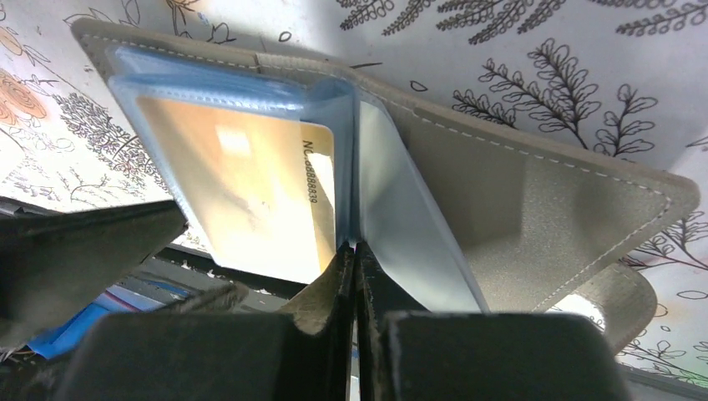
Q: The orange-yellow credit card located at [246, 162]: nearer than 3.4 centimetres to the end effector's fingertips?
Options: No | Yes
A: No
